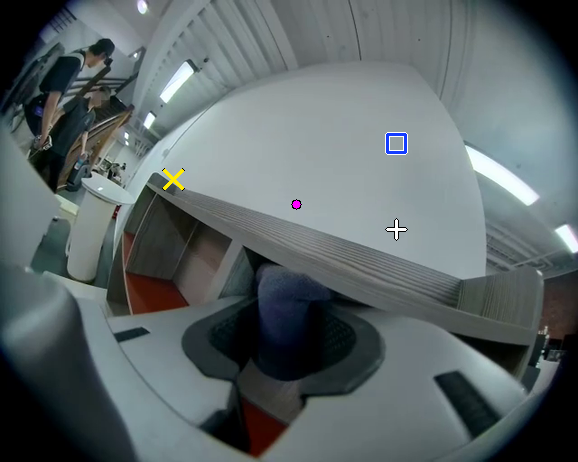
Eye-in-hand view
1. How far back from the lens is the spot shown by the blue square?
~23.3cm.
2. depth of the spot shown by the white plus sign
~18.1cm.
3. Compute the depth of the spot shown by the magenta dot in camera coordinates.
~25.9cm.
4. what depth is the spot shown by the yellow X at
~59.2cm.
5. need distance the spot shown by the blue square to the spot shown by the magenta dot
~27.6cm.
